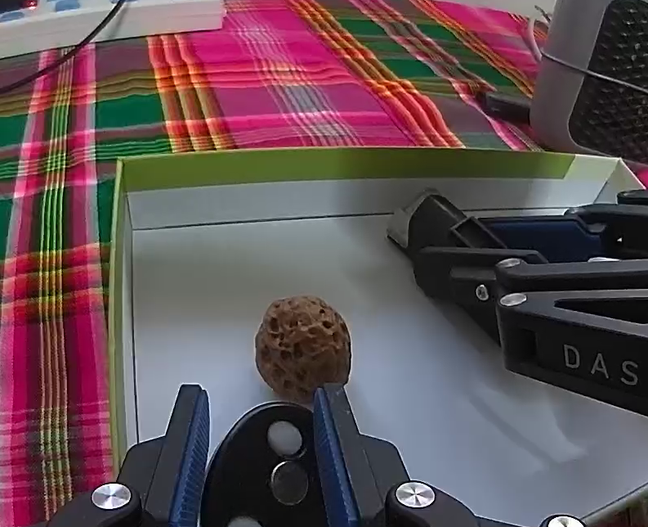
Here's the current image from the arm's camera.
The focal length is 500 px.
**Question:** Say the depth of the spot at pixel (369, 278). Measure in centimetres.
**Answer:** 18.8 centimetres

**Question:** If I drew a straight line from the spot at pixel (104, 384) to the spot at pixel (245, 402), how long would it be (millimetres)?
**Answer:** 45 millimetres

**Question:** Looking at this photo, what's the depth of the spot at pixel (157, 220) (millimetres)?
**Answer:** 181 millimetres

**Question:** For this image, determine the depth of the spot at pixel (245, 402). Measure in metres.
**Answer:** 0.146 metres

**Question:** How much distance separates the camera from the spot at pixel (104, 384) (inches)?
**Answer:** 5.6 inches

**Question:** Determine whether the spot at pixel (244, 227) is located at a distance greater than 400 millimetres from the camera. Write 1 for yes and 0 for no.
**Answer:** 0

